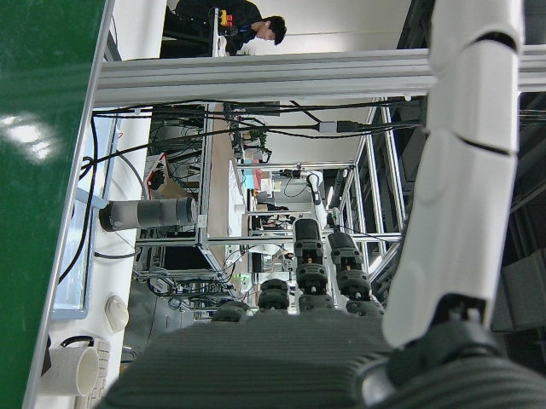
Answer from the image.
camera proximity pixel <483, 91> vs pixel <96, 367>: Pixel <483, 91>.
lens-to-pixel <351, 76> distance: 53.7 centimetres.
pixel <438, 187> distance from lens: 6.9 centimetres.
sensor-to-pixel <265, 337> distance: 8.9 centimetres.
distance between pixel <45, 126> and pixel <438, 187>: 30.2 centimetres.
